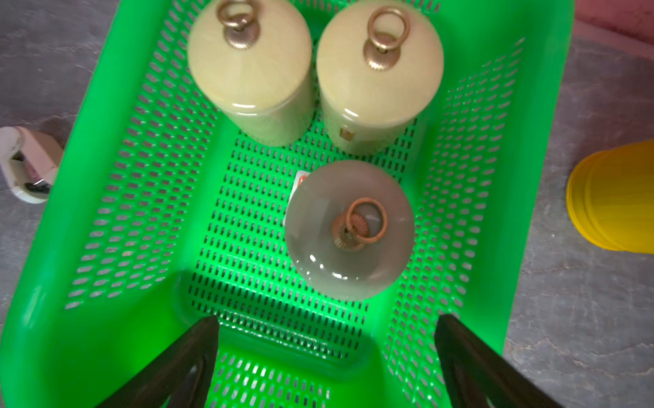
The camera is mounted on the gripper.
Input: Estimate how far from the lens the grey-green tea canister at column 349, row 229 is.
Output: Depth: 0.131 m.
Input: Horizontal and vertical move so the jaws point at the grey-green tea canister at column 349, row 229?
Output: Shift 0.014 m to the right and 0.016 m up.
